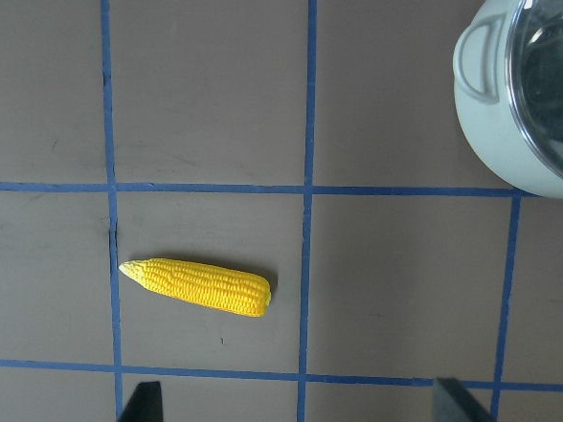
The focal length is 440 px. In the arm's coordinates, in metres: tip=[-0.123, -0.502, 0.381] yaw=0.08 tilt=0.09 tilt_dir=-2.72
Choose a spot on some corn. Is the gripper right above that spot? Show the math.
Corn: at (197, 285)
Spot straight below the gripper: (295, 236)
Offset right in the image ≈ -0.110 m
Offset up in the image ≈ -0.051 m
Image right, in the arm's axes = (cos(yaw), sin(yaw)) = (cos(0.08), sin(0.08)) = (0.997, 0.080)
Image up, in the arm's axes = (-sin(yaw), cos(yaw)) = (-0.080, 0.997)
Move = offset right · image right + offset up · image up = -0.110 · (0.997, 0.080) + (-0.051) · (-0.080, 0.997) = (-0.106, -0.060) m
New position = tip + move = (-0.123, -0.502) + (-0.106, -0.060) = (-0.229, -0.562) m
Length of the move = √((-0.106)² + (-0.060)²) = 0.122 m
Lined up (within 0.02 m)? 0.122 ≥ 0.02, so no
